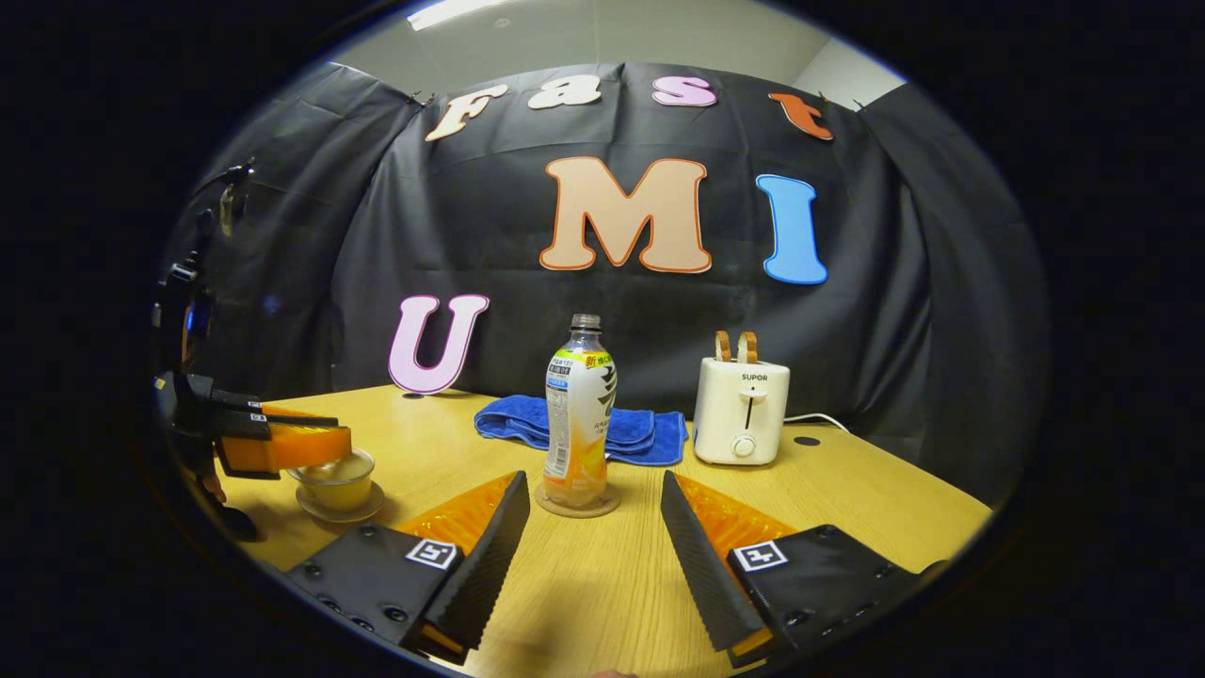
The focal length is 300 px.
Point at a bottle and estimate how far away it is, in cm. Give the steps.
Location: (579, 379)
Edge pixels: (548, 410), (610, 411)
Size in the image = sqrt((610 - 548)^2 + (411 - 410)^2) = 62 px
Real size ≈ 5.4 cm
Depth = focal length * real size / size in the image = 300 * 5.4 / 62 = 26.1 cm
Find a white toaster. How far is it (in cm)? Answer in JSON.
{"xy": [742, 387], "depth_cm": 36.7}
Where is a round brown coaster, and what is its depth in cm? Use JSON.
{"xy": [604, 505], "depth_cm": 27.9}
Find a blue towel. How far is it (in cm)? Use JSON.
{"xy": [646, 436], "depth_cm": 45.6}
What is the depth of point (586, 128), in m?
0.611
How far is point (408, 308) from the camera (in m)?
0.708
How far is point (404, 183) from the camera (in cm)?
63.0
